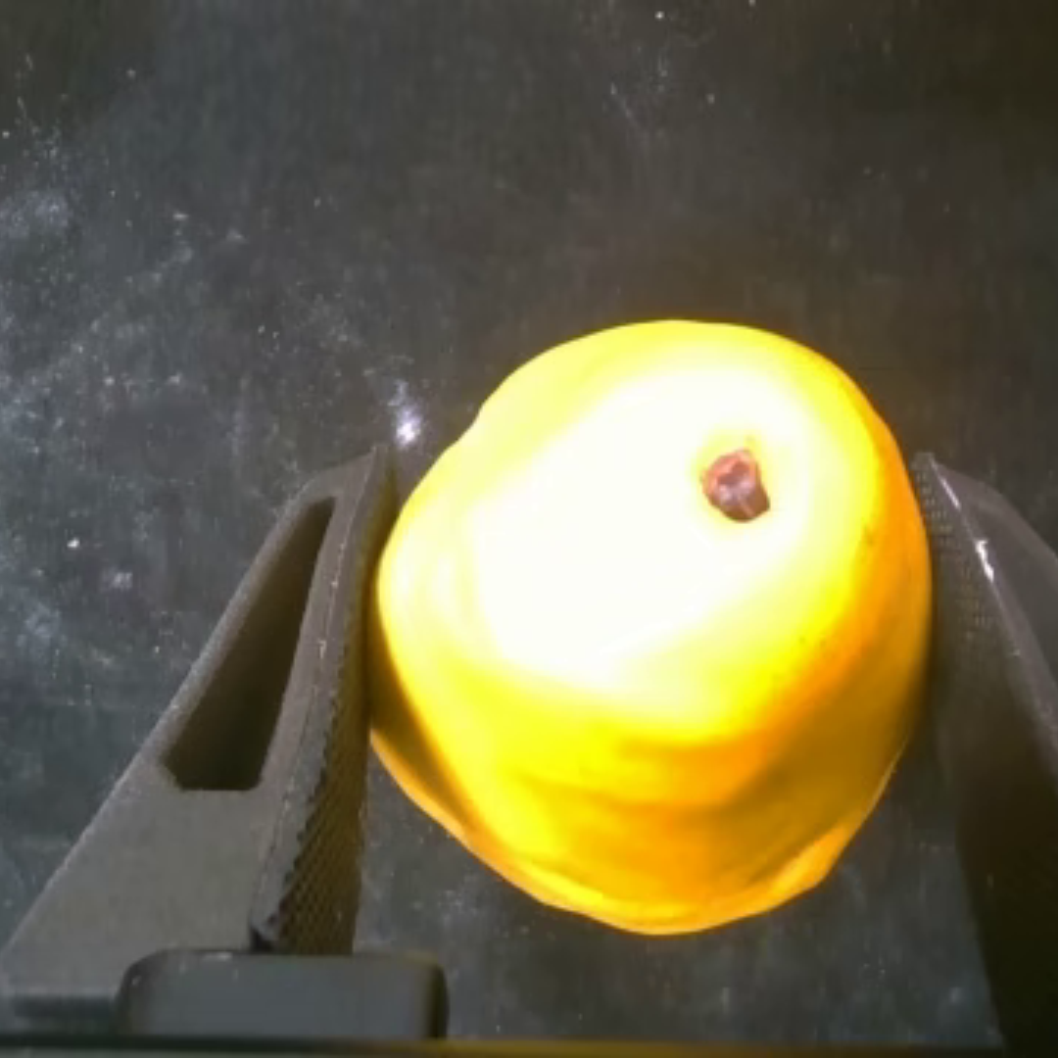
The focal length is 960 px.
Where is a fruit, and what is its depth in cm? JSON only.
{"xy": [653, 603], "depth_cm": 9.4}
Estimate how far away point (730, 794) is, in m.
0.10
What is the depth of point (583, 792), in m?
0.10
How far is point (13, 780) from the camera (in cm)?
15.3
